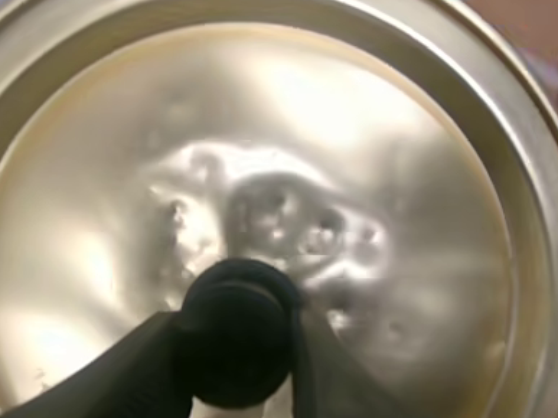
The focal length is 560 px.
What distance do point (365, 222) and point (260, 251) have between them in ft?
0.089

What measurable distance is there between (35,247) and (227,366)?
6.4cm

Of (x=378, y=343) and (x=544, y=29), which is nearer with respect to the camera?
(x=378, y=343)

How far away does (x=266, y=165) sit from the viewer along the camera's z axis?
13.9cm

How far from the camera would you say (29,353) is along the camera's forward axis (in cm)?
15.2

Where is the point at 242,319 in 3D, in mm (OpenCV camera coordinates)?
(-8, 23, 119)

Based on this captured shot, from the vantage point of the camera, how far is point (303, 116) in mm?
138

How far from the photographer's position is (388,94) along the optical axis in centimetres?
13.7

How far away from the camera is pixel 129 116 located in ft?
0.472

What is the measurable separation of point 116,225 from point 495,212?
0.317ft

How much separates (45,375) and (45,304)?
0.019 metres

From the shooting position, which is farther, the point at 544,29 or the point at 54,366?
the point at 544,29

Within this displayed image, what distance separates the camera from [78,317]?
0.152 m

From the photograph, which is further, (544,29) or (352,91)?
(544,29)

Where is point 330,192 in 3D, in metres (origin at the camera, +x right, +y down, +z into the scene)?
(0.013, -0.004, 0.138)

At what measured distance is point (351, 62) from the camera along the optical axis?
137mm

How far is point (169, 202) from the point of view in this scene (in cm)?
14.5

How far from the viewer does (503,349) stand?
0.434 feet

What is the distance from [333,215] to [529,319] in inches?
2.08

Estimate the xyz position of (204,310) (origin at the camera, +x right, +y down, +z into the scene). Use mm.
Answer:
(-16, 22, 120)

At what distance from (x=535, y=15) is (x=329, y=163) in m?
0.383
